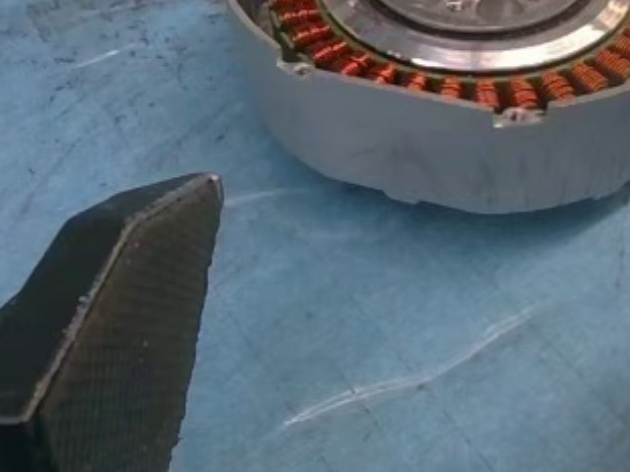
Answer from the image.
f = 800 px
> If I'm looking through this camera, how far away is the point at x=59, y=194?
Around 16.3 centimetres.
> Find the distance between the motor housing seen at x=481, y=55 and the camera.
Around 13.2 centimetres.
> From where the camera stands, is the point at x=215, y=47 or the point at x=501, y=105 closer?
The point at x=501, y=105.
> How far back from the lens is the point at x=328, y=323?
Around 13.7 centimetres.
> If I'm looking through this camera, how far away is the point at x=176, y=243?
Around 9.0 centimetres.
